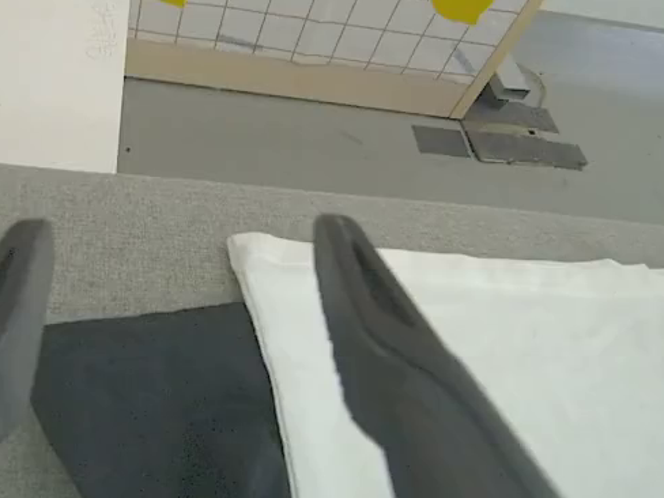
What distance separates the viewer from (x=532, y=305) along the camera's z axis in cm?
33.7

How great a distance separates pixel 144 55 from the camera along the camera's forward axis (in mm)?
810

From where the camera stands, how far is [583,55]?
1.219m

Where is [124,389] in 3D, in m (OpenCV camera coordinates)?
(-0.076, 0.052, 0.241)

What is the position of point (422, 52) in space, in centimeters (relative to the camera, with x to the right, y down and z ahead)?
(11.2, -25.2, 88.7)

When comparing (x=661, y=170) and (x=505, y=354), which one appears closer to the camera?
(x=505, y=354)

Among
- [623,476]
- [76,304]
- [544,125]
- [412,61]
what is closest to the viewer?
[76,304]

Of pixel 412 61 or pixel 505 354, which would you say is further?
pixel 412 61

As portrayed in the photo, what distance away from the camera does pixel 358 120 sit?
0.944 meters

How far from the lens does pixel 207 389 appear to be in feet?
0.818

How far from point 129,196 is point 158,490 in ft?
0.450

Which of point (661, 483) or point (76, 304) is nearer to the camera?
point (76, 304)

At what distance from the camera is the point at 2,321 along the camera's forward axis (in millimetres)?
83

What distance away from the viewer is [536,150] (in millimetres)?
1026

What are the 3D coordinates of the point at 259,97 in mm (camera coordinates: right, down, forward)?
(-97, -208, 907)

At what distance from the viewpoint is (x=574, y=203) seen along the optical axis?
0.983 m

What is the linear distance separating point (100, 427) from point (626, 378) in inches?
8.93

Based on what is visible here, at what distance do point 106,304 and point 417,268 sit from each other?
14.3cm

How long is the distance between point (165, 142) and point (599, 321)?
0.590 m

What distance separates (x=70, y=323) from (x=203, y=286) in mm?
60

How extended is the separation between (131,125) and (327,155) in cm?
25.7

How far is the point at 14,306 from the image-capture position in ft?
0.285

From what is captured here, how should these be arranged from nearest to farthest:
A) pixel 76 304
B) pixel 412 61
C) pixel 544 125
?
pixel 76 304
pixel 412 61
pixel 544 125
